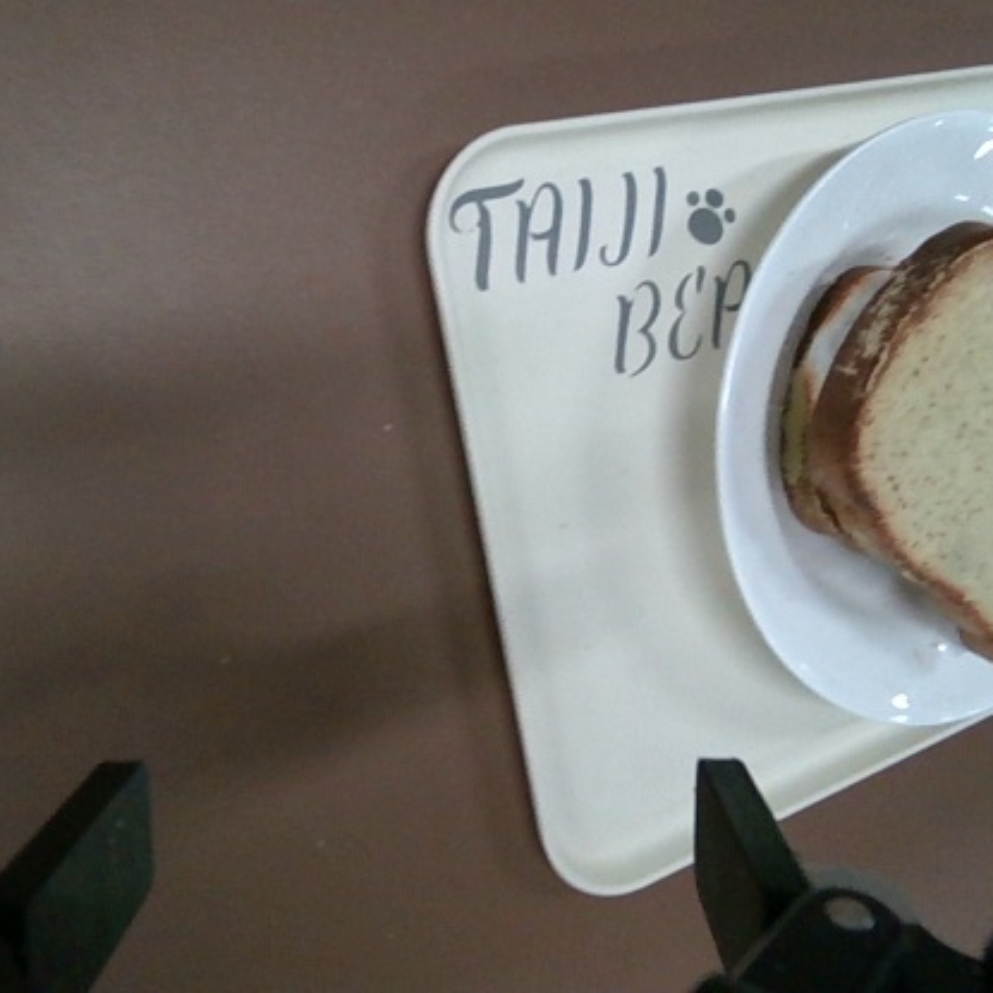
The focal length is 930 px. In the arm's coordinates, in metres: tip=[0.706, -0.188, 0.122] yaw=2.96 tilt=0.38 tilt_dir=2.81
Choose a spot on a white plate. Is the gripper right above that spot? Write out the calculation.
White plate: at (855, 632)
Spot straight below the gripper: (295, 584)
Offset right in the image ~ 0.212 m
Offset up in the image ~ -0.047 m
Image right, in the arm's axes = (cos(yaw), sin(yaw)) = (cos(2.96), sin(2.96)) = (-0.984, 0.181)
Image up, in the arm's axes = (-sin(yaw), cos(yaw)) = (-0.181, -0.984)
Move = offset right * image right + offset up * image up = 0.212 * (-0.984, 0.181) + (-0.047) * (-0.181, -0.984) = (-0.200, 0.085) m
Target = tip + move = (0.706, -0.188) + (-0.200, 0.085) = (0.506, -0.103) m
Distance to move = sqrt((-0.200)**2 + 0.085**2) = 0.217 m
Lined up (within 0.02 m)? 0.217 >= 0.02, so no
